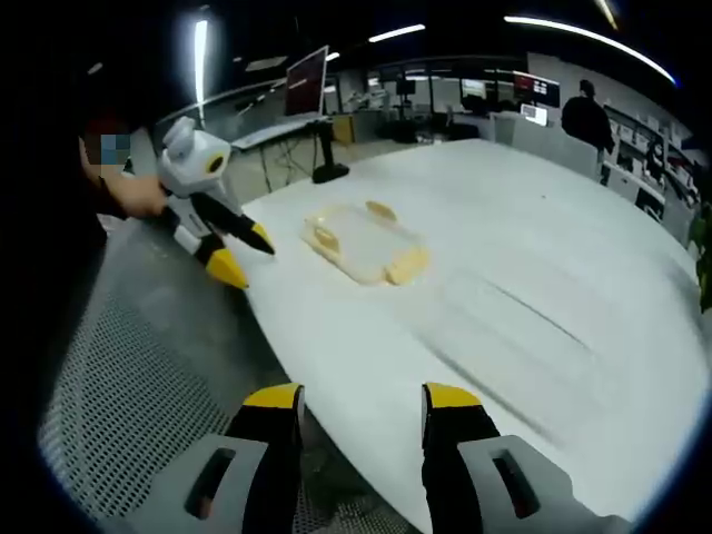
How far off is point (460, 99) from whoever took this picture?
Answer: 357.6 cm
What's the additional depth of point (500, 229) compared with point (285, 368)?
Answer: 12.2 cm
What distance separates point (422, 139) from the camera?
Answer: 428.5 cm
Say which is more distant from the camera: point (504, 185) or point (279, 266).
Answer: point (504, 185)
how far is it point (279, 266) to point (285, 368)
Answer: 15.4 cm
